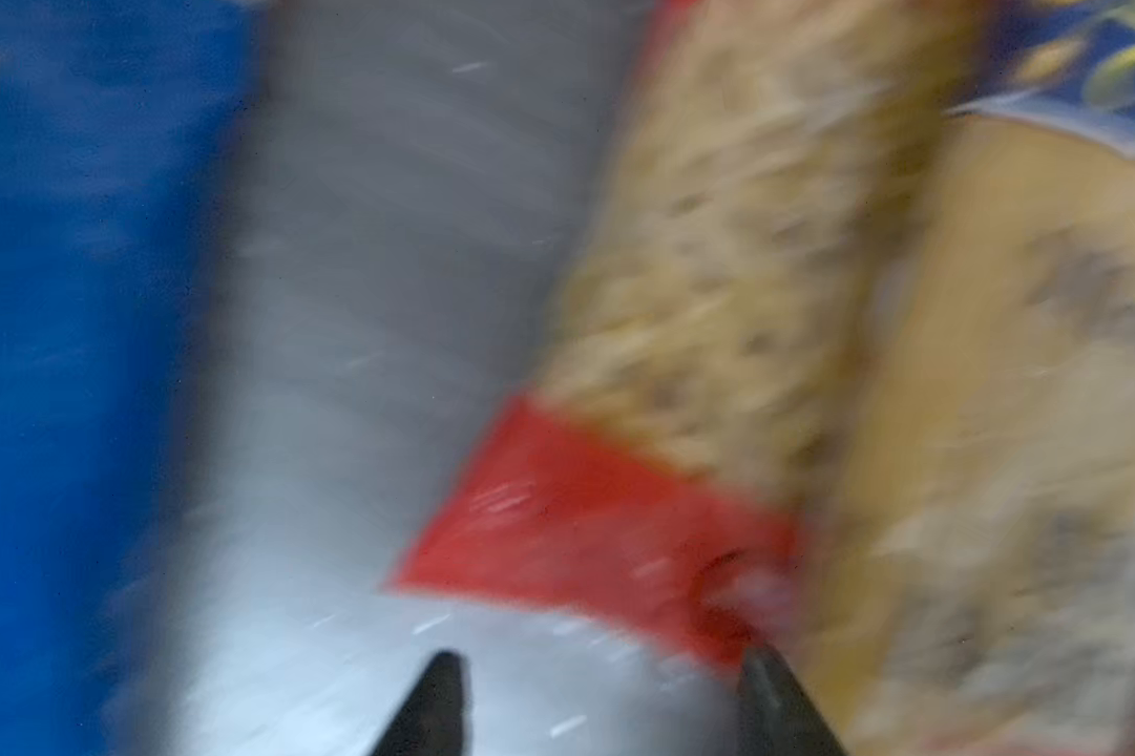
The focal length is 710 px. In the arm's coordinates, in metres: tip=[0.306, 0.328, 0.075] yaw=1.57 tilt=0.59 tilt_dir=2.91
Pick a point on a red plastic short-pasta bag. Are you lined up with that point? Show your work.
Red plastic short-pasta bag: at (749, 165)
Where the gripper would land: (596, 597)
Gap right in the image ≈ 0.026 m
Gap up in the image ≈ 0.072 m
Image right, in the arm's axes = (cos(yaw), sin(yaw)) = (cos(1.57), sin(1.57)) = (0.001, 1.000)
Image up, in the arm's axes = (-sin(yaw), cos(yaw)) = (-1.000, 0.001)
Move = gap right · image right + gap up · image up = 0.026 · (0.001, 1.000) + 0.072 · (-1.000, 0.001) = (-0.072, 0.026) m
New position = tip + move = (0.306, 0.328) + (-0.072, 0.026) = (0.234, 0.354) m
Distance to move = √((-0.072)² + 0.026²) = 0.077 m
Lined up (within 0.02 m)? 0.077 ≥ 0.02, so no
